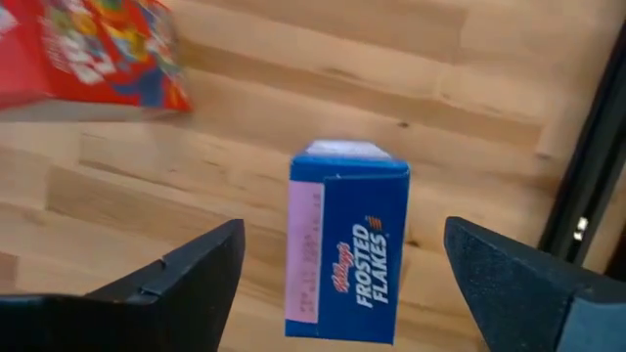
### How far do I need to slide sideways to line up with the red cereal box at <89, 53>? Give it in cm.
left: 10.9

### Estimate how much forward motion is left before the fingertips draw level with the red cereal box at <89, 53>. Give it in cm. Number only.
4.8

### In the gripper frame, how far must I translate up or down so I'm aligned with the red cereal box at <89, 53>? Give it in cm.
up: 5.8

